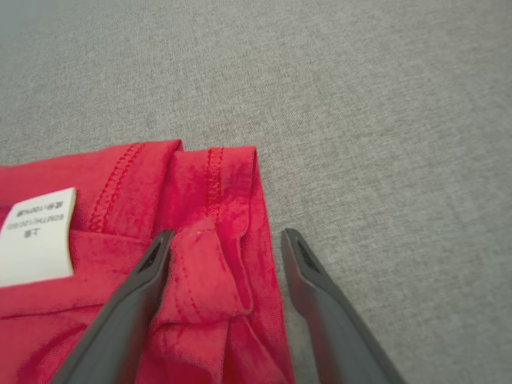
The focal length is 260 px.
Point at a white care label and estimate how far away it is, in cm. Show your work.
Position in the image: (36, 237)
Edge pixels: (33, 282), (36, 197)
Span in pixels = sqrt((36 - 33)^2 + (282 - 197)^2) = 85 px
True span ≈ 2.9 cm
Distance = focal length * true span / span in pixels = 260 * 2.9 / 85 = 8.9 cm
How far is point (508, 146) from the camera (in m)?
0.095
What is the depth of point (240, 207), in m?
0.099
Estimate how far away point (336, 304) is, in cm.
7.0
